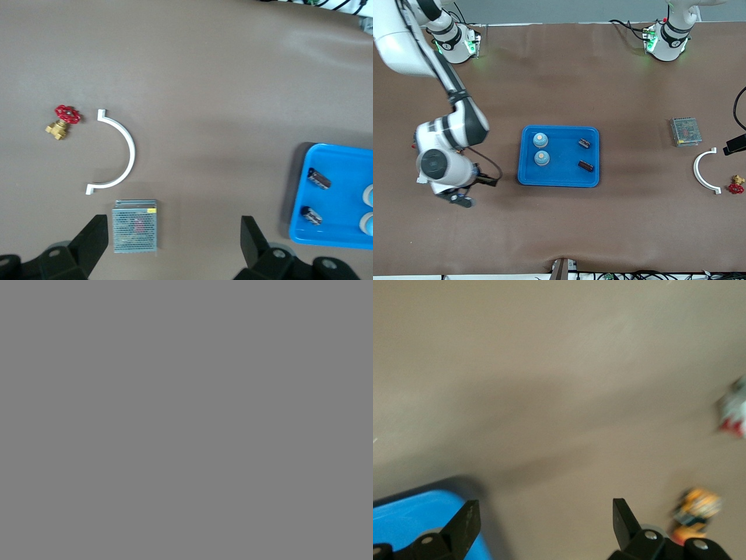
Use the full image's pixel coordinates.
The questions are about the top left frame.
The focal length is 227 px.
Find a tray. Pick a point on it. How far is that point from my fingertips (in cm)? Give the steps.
Where the fingertips would meet: at (174, 227), depth ≈ 16.4 cm
Tray: at (335, 198), depth ≈ 59.8 cm
Forward = object depth - fingertip depth = 59.8 - 16.4 = 43.4 cm
Right of the fingertips ≈ 40.3 cm
Down from the fingertips ≈ 8.8 cm
Straight-line distance = sqrt(forward^2 + right^2 + down^2) = sqrt(43.4^2 + 40.3^2 + 8.8^2) = 59.9 cm
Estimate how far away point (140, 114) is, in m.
0.521
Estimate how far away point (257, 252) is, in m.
0.114
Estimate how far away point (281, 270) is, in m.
0.092
